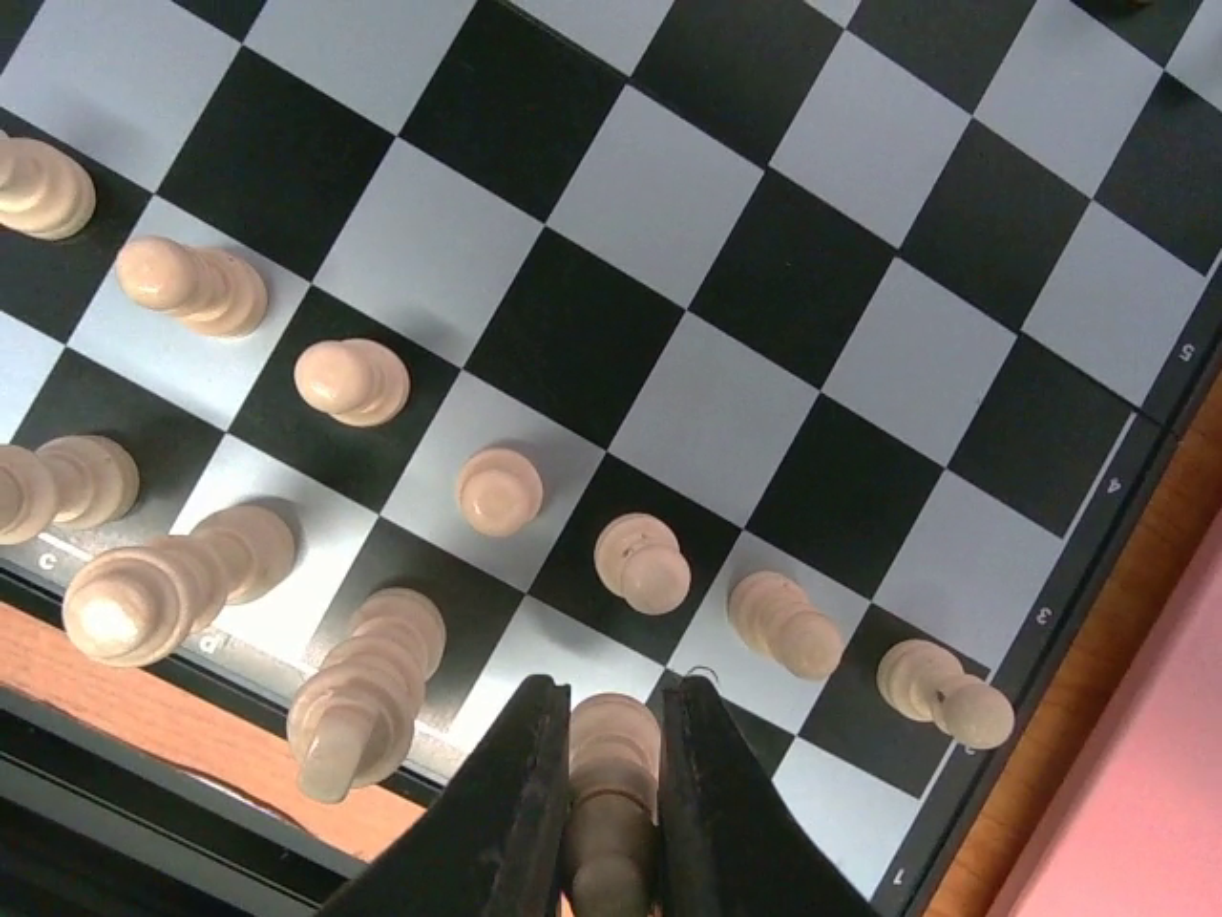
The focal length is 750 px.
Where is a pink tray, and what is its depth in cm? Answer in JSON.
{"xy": [1127, 845], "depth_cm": 17.8}
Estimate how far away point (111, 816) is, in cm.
17.4
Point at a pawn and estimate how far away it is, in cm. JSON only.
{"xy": [642, 568], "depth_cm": 12.1}
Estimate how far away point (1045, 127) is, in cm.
15.3
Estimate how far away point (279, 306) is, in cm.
13.7
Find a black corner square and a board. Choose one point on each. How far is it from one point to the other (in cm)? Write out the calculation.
Black corner square: pixel (999, 218), depth ≈ 15.3 cm
Board: pixel (837, 287), depth ≈ 14.9 cm
Gap across the image ≈ 3.8 cm
Depth gap = 15.3 - 14.9 = 0.4 cm
Straight-line distance = sqrt(gap across the image^2 + depth gap^2) = sqrt(3.8^2 + 0.4^2) = 3.8 cm
